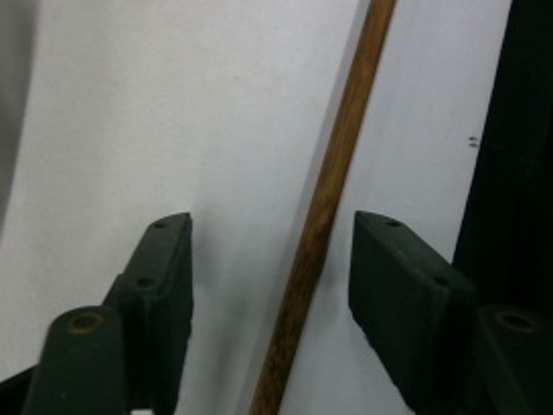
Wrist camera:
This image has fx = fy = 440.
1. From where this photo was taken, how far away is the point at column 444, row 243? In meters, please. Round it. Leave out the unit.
0.12
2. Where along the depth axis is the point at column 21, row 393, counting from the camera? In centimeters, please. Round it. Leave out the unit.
6
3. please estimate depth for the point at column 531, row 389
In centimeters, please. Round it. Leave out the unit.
5
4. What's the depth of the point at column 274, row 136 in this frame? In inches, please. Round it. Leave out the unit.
5
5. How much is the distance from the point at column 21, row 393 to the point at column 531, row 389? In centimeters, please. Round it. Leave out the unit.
7
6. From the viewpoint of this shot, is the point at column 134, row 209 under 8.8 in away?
yes
